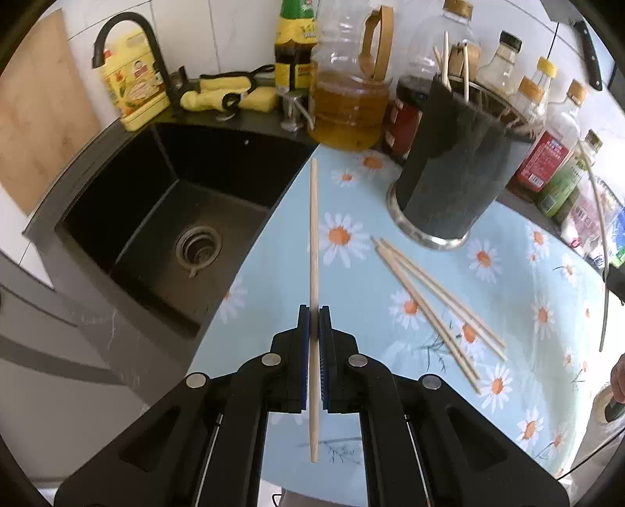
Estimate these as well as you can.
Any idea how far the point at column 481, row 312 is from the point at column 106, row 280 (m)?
Close to 0.446 meters.

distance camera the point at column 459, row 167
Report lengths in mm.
Estimated at 164 millimeters.

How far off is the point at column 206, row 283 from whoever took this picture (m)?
Close to 0.432 meters.

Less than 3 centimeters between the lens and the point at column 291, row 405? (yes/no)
No

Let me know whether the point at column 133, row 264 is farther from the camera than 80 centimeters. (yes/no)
No

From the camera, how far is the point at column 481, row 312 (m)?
0.211 meters or so.

